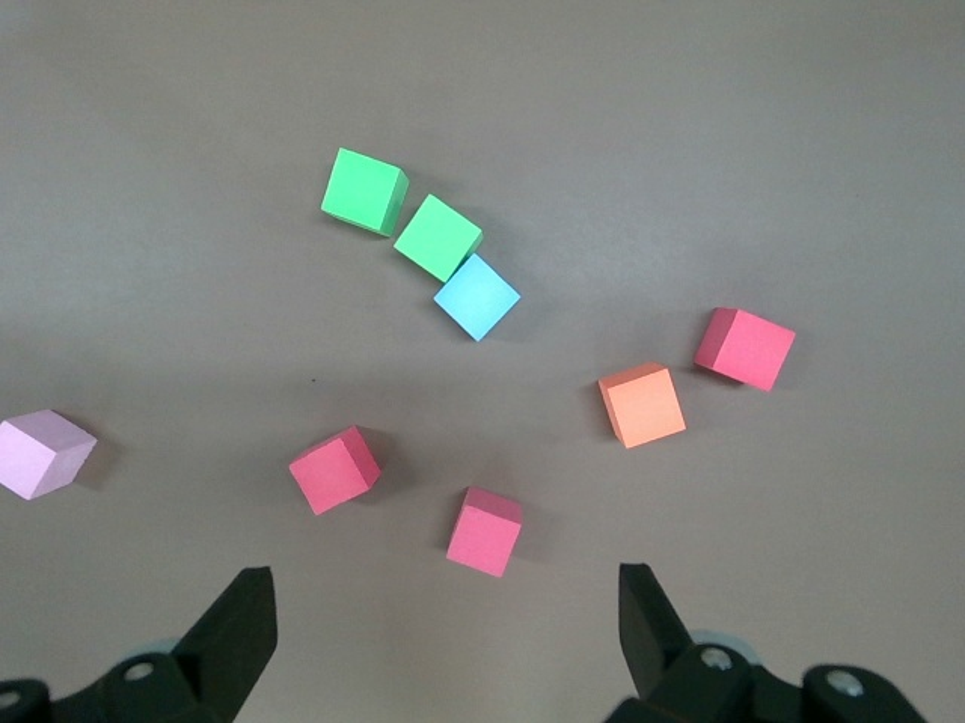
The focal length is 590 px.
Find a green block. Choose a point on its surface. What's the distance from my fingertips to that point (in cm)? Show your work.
Where the fingertips would meet: at (447, 576), depth ≈ 16.4 cm
Green block: at (367, 189), depth ≈ 54.0 cm
Forward = object depth - fingertip depth = 54.0 - 16.4 = 37.6 cm
Right of the fingertips ≈ -9.9 cm
Down from the fingertips ≈ -22.2 cm
Total distance = √(forward² + right² + down²) = √(37.6² + (-9.9)² + (-22.2)²) = 44.8 cm
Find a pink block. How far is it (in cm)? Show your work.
Position in the image: (490, 518)
Edges: (473, 566), (499, 495)
Apparent size = √((499 - 473)² + (566 - 495)²) = 76 px
True size ≈ 7.6 cm
Depth = focal length × true size / apparent size = 590 × 7.6 / 76 = 59.0 cm
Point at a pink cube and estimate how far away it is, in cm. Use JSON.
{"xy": [45, 451], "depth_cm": 56.7}
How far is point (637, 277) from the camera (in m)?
0.600
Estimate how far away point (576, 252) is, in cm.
59.9
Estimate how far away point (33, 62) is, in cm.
59.1
